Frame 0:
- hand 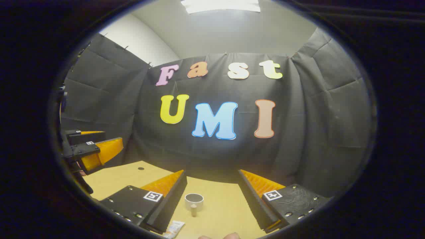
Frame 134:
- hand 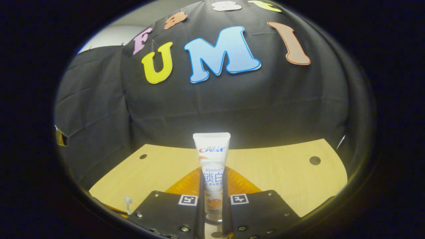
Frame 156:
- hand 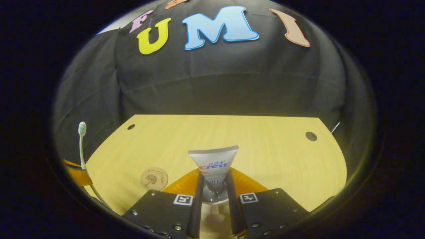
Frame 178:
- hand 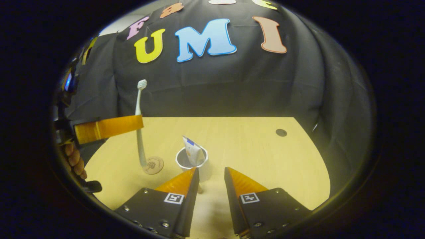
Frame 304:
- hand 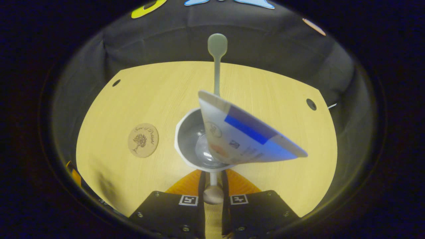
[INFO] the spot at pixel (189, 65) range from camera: 335 millimeters
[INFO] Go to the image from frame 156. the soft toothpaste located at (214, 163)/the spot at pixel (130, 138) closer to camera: the soft toothpaste located at (214, 163)
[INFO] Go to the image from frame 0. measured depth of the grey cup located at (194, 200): 333 millimeters
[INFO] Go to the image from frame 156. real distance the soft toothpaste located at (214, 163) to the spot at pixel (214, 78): 417 millimeters
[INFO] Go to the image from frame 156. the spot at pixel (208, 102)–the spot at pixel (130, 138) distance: 415 millimeters
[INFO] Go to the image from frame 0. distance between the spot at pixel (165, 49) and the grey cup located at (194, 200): 3633 millimeters
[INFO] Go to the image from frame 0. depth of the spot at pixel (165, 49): 2177 millimeters
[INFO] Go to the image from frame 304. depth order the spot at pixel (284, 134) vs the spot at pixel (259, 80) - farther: the spot at pixel (259, 80)
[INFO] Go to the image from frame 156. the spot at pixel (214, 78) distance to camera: 424 millimeters
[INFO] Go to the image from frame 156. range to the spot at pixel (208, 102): 494 millimeters
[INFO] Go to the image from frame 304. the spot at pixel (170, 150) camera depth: 194 millimeters
